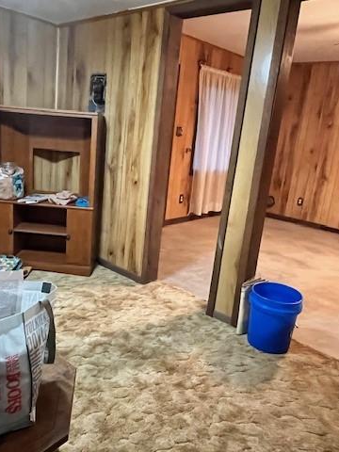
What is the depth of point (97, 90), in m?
3.154
